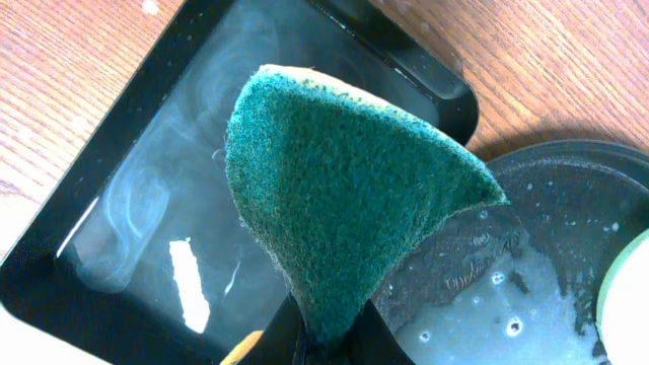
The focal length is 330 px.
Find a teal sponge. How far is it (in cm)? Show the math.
Location: (350, 177)
Edges: (257, 240), (407, 114)
Apparent size = sqrt((407 - 257)^2 + (240 - 114)^2) = 196 px
Physical size: about 4.3 cm
Distance = focal length * physical size / apparent size = 330 * 4.3 / 196 = 7.2 cm
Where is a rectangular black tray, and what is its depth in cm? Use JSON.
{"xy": [91, 269], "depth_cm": 22.6}
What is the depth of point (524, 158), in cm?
26.3
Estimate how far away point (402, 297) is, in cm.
26.5
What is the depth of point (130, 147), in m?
0.221
